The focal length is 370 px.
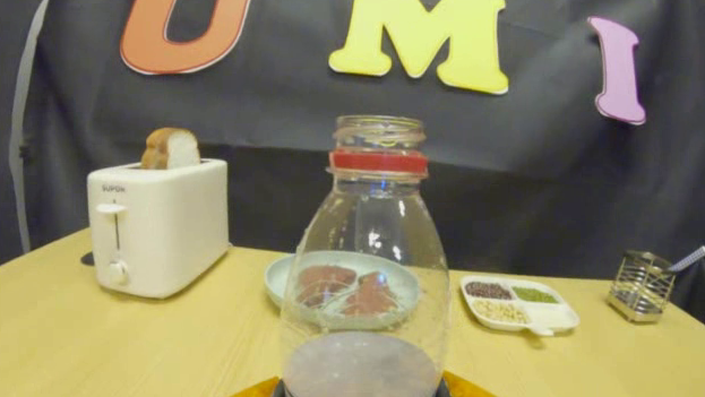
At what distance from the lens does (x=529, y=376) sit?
27.7cm

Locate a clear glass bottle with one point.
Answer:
(362,298)

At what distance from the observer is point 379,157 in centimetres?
10.5

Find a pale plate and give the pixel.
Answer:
(289, 275)

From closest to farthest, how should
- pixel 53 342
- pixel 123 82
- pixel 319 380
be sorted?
pixel 319 380
pixel 53 342
pixel 123 82

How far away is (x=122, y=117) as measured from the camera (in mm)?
652

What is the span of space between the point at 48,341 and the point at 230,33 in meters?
0.681

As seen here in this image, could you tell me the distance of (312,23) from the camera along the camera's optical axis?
0.673m

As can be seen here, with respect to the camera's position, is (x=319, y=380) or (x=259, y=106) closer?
(x=319, y=380)

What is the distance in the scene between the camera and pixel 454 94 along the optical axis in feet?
2.359

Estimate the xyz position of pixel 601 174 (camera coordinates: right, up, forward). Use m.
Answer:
(0.602, 0.087, 0.757)

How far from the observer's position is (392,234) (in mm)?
104

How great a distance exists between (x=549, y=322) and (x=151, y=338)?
438mm

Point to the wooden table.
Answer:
(17, 365)

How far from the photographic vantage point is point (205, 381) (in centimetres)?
24.0

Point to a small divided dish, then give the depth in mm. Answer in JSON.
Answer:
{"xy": [521, 303], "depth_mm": 427}

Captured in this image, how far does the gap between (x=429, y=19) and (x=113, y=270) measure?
766mm

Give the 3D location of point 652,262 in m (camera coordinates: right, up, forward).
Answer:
(0.513, -0.105, 0.471)

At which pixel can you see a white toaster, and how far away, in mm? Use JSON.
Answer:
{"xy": [158, 224], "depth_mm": 343}

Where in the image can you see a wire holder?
[642, 284]

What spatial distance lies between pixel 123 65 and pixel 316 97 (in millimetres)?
436

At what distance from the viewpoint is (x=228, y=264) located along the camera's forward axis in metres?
0.506

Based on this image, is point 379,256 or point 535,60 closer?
point 379,256
